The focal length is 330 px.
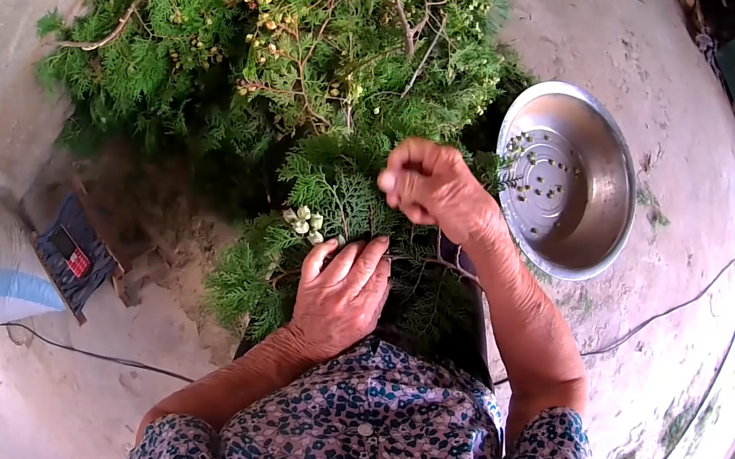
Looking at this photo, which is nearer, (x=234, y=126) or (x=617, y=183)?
(x=234, y=126)

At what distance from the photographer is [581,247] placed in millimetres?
729

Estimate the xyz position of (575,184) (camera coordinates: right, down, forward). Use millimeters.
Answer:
(611, -113, 825)

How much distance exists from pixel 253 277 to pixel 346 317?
112 millimetres

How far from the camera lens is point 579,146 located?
0.781 meters

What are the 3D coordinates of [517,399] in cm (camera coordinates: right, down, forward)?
(17.4, 18.8, 31.1)

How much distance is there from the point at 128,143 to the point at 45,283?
51.9 cm

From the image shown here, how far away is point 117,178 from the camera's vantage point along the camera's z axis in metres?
0.733

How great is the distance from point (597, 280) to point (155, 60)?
50.77 inches

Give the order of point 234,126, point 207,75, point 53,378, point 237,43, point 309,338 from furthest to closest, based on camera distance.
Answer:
point 53,378 > point 234,126 > point 207,75 > point 237,43 > point 309,338

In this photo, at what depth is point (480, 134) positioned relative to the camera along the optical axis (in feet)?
2.390

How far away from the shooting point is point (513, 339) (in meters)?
0.296

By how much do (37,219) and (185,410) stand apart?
98.8 centimetres

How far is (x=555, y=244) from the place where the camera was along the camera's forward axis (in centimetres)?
77.5

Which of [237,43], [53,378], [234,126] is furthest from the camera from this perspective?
[53,378]

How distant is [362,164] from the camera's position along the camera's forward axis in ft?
1.168

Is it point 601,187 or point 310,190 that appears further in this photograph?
point 601,187

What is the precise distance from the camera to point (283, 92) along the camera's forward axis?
50.2 cm

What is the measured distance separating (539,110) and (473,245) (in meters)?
0.684

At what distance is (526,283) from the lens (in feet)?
0.949

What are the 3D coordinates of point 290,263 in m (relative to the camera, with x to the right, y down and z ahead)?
(-0.078, 0.036, 0.335)

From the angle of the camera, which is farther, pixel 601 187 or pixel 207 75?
pixel 601 187

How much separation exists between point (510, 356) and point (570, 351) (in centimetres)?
6.5
